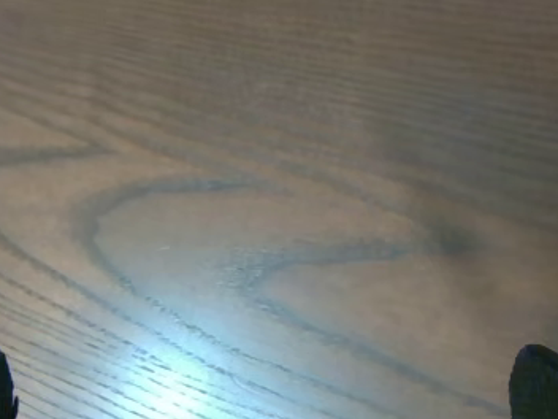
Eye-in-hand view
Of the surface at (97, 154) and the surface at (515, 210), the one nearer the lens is the surface at (515, 210).
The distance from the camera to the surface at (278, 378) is 24.1 cm.
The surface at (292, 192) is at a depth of 25.1 cm.
